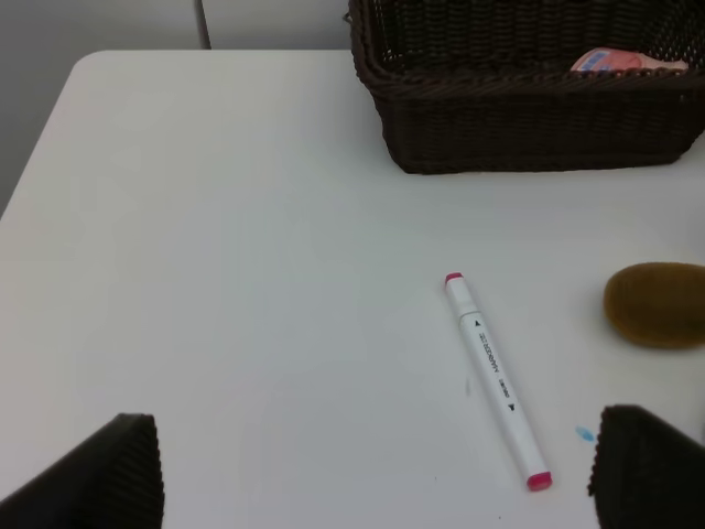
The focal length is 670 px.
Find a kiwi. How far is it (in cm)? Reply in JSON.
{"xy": [658, 305], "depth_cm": 42.8}
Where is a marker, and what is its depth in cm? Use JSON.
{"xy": [496, 380], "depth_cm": 40.4}
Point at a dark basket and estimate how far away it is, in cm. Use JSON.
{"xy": [529, 122], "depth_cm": 50.4}
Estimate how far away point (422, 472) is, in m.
0.380
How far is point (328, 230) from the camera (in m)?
0.511
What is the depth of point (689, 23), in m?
0.602
